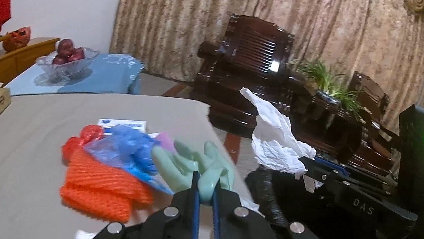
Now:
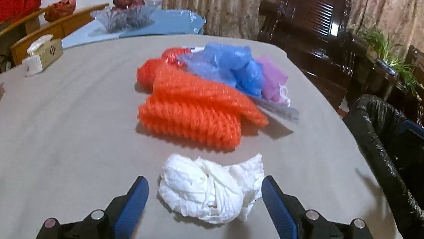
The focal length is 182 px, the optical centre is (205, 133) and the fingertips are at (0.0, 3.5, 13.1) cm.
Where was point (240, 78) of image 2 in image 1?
[137, 157]
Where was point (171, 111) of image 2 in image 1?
[78, 197]
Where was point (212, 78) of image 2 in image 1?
[112, 163]
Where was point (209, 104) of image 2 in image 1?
[105, 191]
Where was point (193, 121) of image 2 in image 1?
[92, 205]
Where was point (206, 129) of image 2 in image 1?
[102, 211]
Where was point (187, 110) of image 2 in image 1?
[89, 196]
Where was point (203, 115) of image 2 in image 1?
[99, 200]
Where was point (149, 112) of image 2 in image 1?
[66, 195]
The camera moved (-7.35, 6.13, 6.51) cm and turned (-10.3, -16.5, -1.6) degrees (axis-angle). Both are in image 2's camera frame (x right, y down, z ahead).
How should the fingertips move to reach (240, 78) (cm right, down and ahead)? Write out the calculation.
In image 1: (137, 157)
Lens distortion: too large to triangulate
Estimated depth ≈ 22.9 cm
Right of the camera ≈ 4.6 cm
Down from the camera ≈ -7.3 cm
Offset = (right, down, depth) − fingertips = (4.6, -7.3, 22.9) − (0.0, 3.5, 13.1) = (4.6, -10.8, 9.8) cm
Between the fingers? no
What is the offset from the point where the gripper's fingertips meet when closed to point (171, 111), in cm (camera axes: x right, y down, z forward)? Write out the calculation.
In image 1: (78, 197)
Lens distortion: too large to triangulate
Estimated depth ≈ 16.8 cm
Right of the camera = (x − centre x) × depth ÷ focal length = (171 − 205) × 16.8 ÷ 182 = -3.1 cm
Down from the camera = (y − centre y) × depth ÷ focal length = (111 − 133) × 16.8 ÷ 182 = -2.0 cm
Offset = (right, down, depth) − fingertips = (-3.1, -2.0, 16.8) − (0.0, 3.5, 13.1) = (-3.1, -5.5, 3.7) cm
Between the fingers? no
